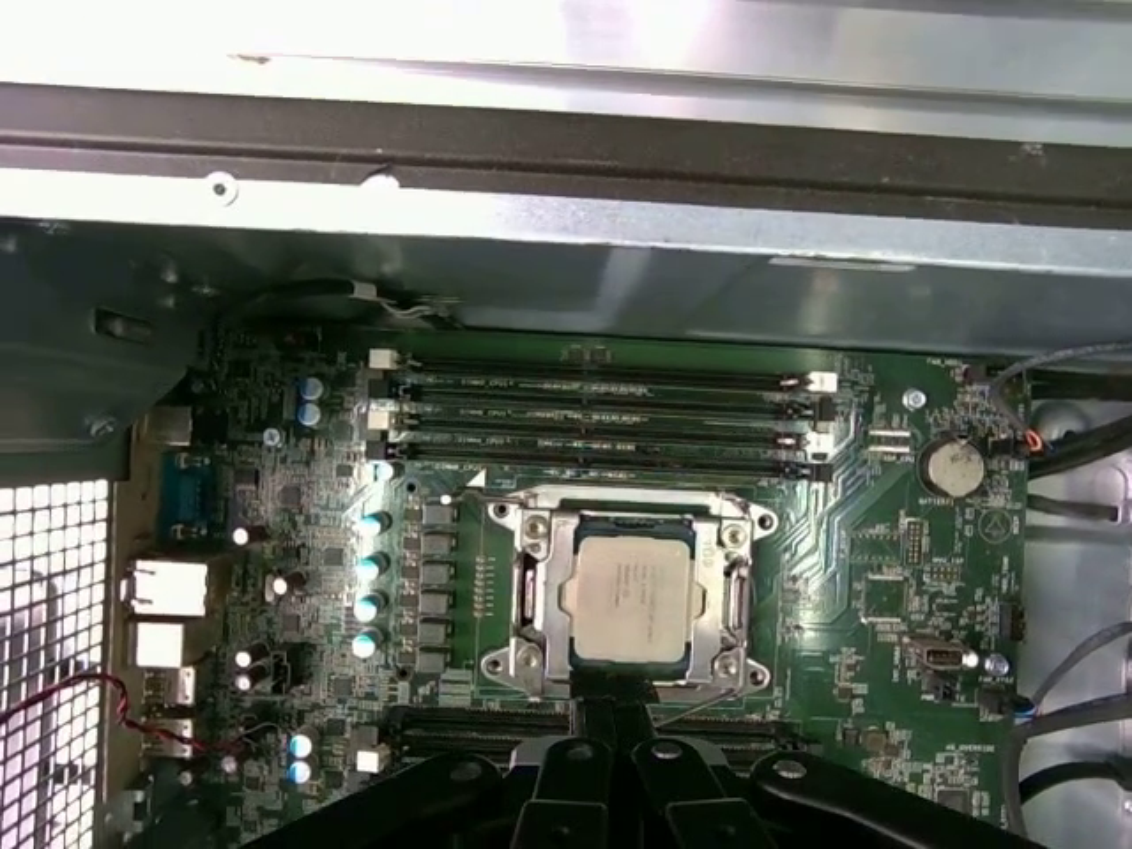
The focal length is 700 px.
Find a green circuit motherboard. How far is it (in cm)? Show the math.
Position in the image: (775, 531)
Edges: (232, 589), (1021, 565)
Apparent size = sqrt((1021 - 232)**2 + (589 - 565)**2) = 789 px
Physical size ~ 28.4 cm
Depth = focal length * physical size / apparent size = 700 * 28.4 / 789 = 25.2 cm
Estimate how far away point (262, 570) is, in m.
0.247
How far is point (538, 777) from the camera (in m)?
0.102
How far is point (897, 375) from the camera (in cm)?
25.2
